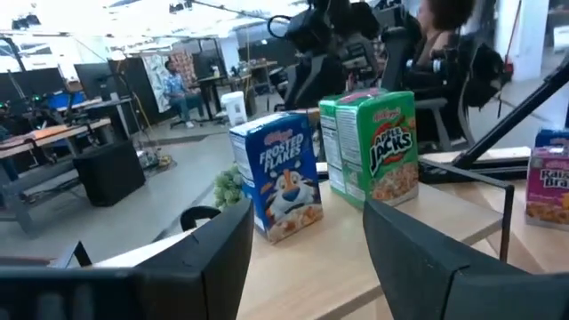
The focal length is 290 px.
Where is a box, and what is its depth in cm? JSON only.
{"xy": [271, 141], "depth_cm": 27.5}
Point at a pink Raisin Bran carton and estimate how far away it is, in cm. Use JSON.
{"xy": [548, 174], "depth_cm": 43.6}
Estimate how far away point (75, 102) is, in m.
3.873
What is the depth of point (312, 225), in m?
0.325
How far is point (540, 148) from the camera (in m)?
0.456
